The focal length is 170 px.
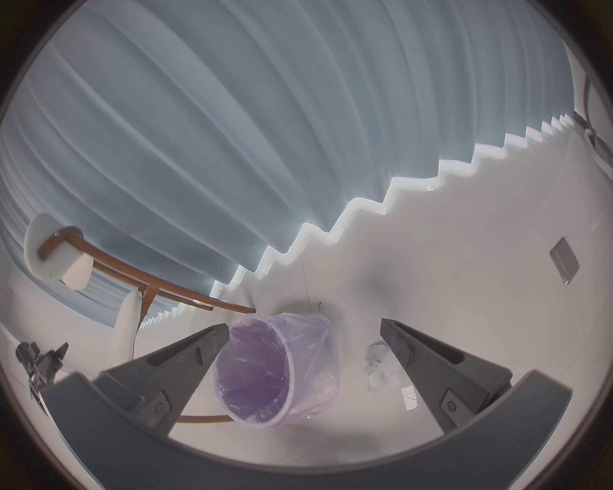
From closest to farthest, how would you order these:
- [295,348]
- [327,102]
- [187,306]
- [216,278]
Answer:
[295,348] → [327,102] → [216,278] → [187,306]

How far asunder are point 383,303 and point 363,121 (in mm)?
473

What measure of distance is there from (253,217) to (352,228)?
356 millimetres

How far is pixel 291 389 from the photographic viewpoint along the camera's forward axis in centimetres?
20.1

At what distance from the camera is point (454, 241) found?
1.264 feet

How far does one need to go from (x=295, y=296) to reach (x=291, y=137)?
49.8 centimetres

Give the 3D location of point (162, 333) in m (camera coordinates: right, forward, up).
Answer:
(-1.178, 1.003, -0.728)

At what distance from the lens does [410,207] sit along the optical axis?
1.702 feet

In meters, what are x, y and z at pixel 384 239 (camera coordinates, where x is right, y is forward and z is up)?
(0.260, 0.515, 0.019)

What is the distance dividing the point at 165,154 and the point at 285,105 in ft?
1.005

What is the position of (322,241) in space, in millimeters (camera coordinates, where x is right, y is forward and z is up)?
(67, 650, 17)

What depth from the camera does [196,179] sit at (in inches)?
14.17

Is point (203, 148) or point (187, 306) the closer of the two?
point (203, 148)

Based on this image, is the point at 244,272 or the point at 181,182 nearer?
the point at 181,182

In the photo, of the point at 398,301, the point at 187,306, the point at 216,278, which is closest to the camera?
the point at 398,301

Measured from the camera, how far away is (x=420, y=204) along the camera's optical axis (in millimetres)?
504

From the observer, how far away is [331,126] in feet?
1.263

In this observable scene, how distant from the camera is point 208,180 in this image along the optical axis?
0.384 meters

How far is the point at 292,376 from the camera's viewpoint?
0.214 meters

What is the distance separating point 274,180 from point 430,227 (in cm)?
50.8

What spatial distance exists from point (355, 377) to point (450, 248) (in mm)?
440

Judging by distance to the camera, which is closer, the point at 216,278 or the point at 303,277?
the point at 303,277

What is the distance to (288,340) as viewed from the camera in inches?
10.23
